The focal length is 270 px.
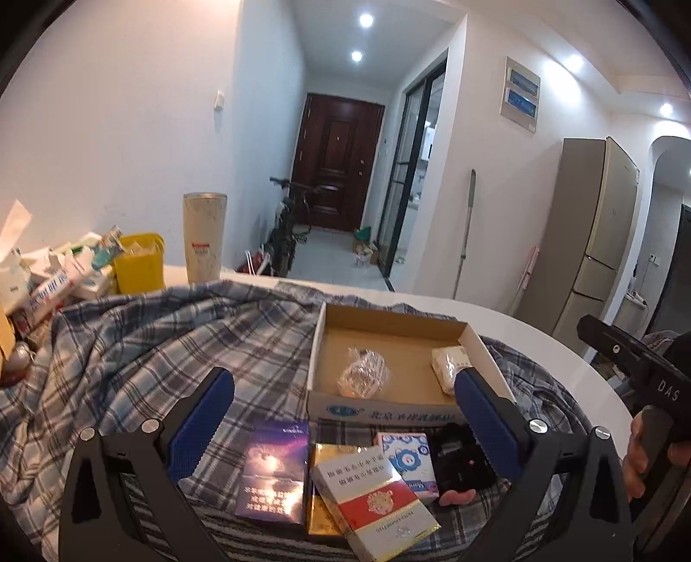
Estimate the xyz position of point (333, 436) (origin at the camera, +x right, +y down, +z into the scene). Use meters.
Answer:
(-0.011, 0.142, 0.234)

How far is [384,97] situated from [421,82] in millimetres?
1502

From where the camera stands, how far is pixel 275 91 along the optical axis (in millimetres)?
1763

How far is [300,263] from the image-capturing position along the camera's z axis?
2712 millimetres

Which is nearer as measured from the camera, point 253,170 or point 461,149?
point 461,149

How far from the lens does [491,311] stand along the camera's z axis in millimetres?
605

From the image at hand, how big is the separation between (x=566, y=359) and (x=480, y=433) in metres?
0.59

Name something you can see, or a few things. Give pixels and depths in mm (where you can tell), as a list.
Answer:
- cardboard box (391, 368)
- plaid cloth (173, 342): 270 mm
- blue patterned pack (408, 461): 193 mm
- purple pack (273, 471): 164 mm
- gold pack (322, 517): 138 mm
- tall tumbler (204, 238): 402 mm

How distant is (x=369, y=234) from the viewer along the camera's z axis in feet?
11.17

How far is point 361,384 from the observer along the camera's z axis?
24.5cm

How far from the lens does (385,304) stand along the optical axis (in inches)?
20.70

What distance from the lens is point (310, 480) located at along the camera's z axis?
0.559 feet

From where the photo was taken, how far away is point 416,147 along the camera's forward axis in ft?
7.29

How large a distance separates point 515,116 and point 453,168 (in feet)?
2.15

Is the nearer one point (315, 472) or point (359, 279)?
point (315, 472)

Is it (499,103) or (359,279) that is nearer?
(499,103)

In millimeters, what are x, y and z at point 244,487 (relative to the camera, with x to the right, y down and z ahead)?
(-74, 145, 146)

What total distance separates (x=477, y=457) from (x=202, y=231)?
487 millimetres
